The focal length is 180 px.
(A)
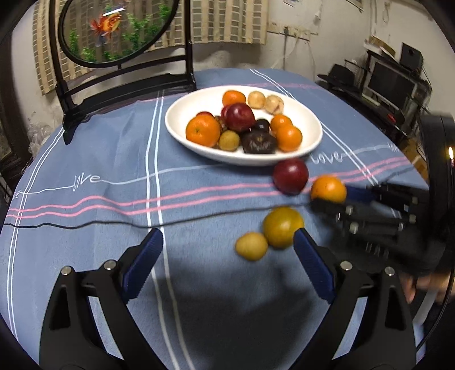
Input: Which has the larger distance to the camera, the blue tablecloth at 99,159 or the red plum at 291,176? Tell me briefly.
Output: Farther: the blue tablecloth
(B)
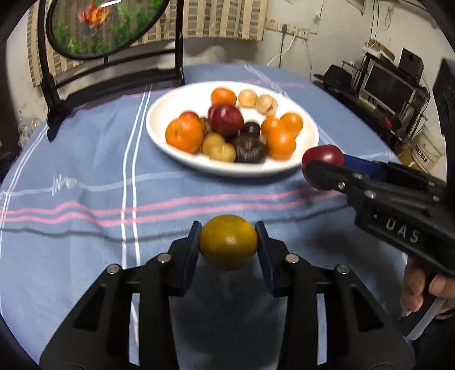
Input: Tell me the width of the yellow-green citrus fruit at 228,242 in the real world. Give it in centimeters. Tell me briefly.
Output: Roughly 3.5 cm.
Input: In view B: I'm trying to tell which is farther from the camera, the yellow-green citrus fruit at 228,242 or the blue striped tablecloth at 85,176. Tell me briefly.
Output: That's the blue striped tablecloth.
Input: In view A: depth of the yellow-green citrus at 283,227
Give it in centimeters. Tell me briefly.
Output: The camera is 13.5 cm from the yellow-green citrus at 283,227.
